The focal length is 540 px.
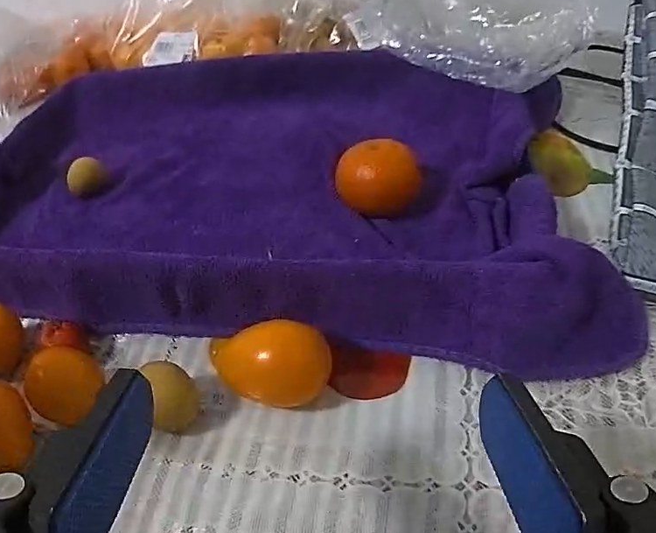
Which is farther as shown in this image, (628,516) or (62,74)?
(62,74)

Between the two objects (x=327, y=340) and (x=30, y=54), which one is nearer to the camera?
(x=327, y=340)

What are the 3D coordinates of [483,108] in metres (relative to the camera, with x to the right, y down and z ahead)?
(0.090, -0.090, 0.293)

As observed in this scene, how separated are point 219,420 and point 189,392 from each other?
19mm

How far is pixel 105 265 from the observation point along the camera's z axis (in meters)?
0.211

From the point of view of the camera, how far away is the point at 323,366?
185 mm

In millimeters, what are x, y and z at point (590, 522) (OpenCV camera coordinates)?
(40, 39, 68)

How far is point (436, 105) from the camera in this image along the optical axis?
0.317 metres

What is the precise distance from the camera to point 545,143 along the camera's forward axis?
0.304 meters

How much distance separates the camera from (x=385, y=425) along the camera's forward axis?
0.186 metres

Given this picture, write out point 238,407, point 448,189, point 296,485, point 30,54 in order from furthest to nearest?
point 30,54, point 448,189, point 238,407, point 296,485

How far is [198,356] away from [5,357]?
9.1cm

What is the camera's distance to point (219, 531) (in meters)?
0.161

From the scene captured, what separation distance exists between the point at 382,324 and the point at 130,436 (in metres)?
0.119

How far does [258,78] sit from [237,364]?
23.7cm

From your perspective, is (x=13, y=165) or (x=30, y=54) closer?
(x=13, y=165)

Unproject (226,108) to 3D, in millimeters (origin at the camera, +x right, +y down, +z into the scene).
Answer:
(-72, -111, 364)

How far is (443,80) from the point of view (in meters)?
0.312

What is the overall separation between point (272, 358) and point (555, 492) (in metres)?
0.119

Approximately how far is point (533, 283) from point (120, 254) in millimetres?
161

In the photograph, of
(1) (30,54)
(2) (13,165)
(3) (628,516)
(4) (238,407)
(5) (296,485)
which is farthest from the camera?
(1) (30,54)

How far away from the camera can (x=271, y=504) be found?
16.7 centimetres

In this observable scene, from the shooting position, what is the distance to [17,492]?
0.070 meters
